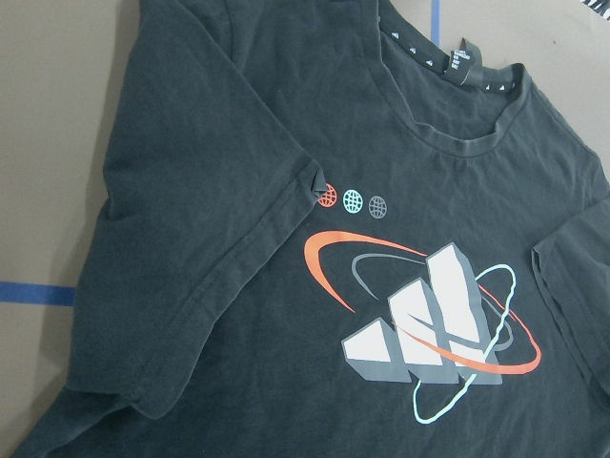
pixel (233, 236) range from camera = 274 millimeters
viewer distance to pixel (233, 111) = 286 millimeters
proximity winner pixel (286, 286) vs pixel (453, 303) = pixel (286, 286)
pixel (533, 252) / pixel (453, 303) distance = 112 millimeters
